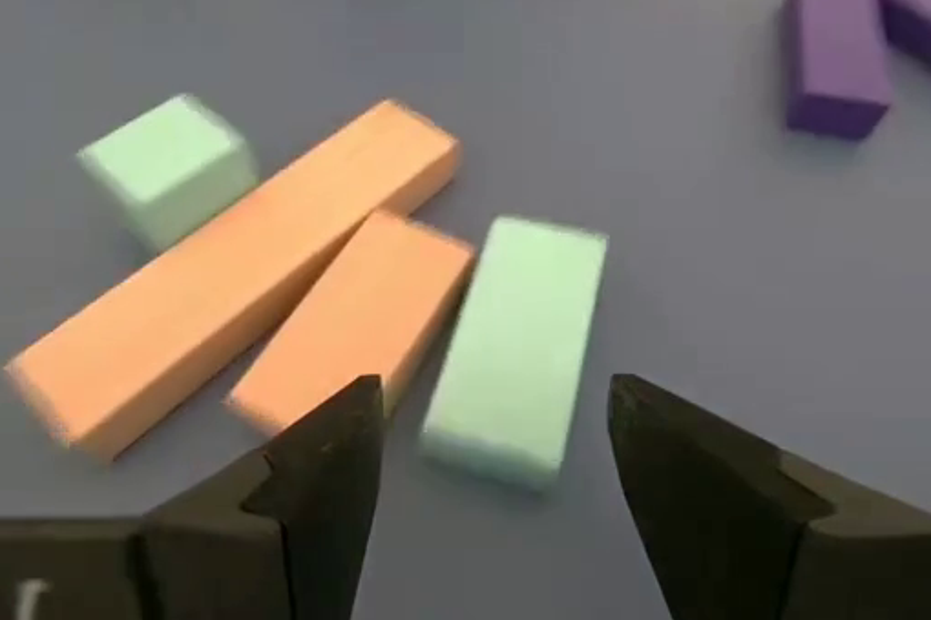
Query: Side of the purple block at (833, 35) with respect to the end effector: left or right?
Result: I'd say right.
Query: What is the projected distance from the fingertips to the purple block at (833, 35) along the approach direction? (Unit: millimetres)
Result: Approx. 114 mm.
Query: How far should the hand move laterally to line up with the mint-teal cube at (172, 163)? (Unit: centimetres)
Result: That's 7.7 cm left.
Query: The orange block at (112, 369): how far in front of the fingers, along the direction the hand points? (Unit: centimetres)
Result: Around 2.1 cm forward.
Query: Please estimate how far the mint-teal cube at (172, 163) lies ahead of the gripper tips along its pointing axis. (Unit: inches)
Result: Something like 2.1 in.
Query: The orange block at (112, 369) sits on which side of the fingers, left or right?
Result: Left, as far as I can tell.
